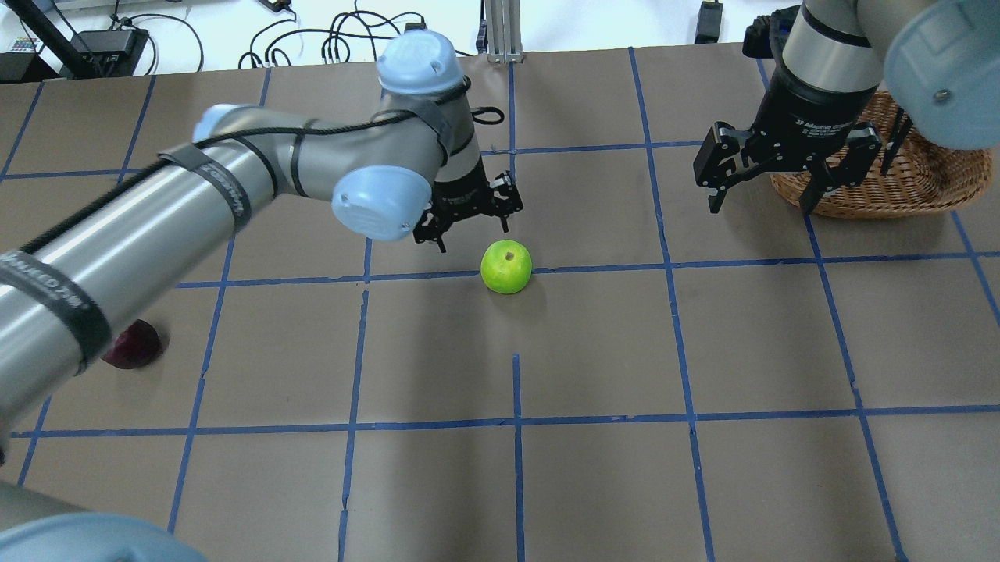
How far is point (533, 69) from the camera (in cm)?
105.5
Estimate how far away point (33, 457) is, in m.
0.801
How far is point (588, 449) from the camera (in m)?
0.766
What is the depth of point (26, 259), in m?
0.319
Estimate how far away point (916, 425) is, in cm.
75.3
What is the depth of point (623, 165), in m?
0.953
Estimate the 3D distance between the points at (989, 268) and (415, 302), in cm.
89.1
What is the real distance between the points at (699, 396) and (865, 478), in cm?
23.1
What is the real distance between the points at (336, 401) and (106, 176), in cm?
64.5
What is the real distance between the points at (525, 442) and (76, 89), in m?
1.141
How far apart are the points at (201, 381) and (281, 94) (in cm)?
57.3
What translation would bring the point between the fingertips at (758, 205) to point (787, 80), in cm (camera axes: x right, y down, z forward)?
-4.0, -8.2, -13.5
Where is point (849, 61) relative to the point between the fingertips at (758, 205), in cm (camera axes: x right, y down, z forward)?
-2.5, -7.5, -18.9
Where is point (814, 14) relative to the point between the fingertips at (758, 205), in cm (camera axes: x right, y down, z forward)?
-5.1, -10.6, -19.1
